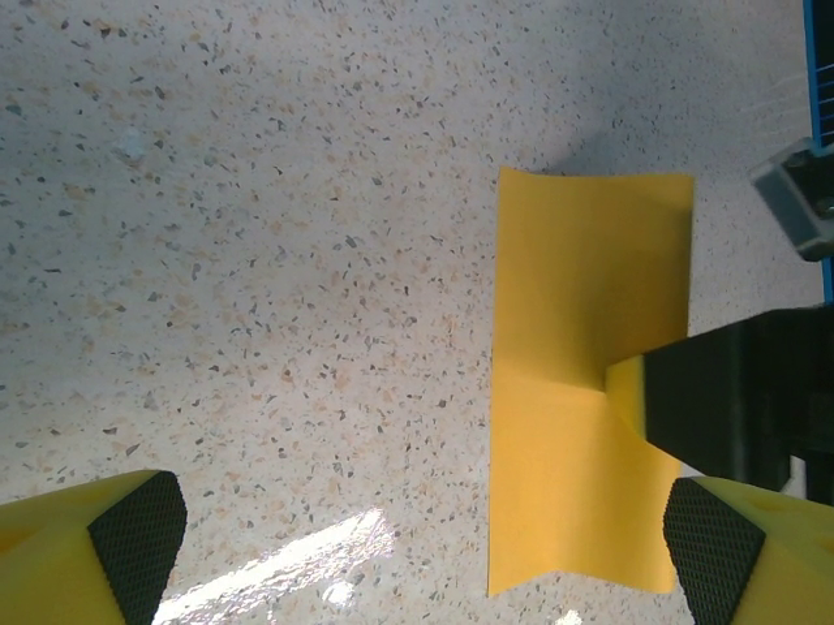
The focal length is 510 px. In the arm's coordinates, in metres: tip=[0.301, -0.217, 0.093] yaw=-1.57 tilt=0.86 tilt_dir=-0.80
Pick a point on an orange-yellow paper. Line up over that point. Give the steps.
Orange-yellow paper: pixel (592, 259)
Spot straight below the gripper: (254, 437)
Error right in the image ≈ 0.164 m
Error up in the image ≈ 0.073 m
Image right, in the arm's axes = (cos(yaw), sin(yaw)) = (cos(-1.57), sin(-1.57)) = (0.001, -1.000)
Image up, in the arm's axes = (-sin(yaw), cos(yaw)) = (1.000, 0.001)
Move = error right × image right + error up × image up = 0.164 × (0.001, -1.000) + 0.073 × (1.000, 0.001) = (0.073, -0.164) m
Goal = tip + move = (0.301, -0.217) + (0.073, -0.164) = (0.374, -0.381) m
Length of the move = √(0.073² + (-0.164)²) = 0.180 m
Lined up to begin with (within 0.02 m)? 0.180 ≥ 0.02, so no
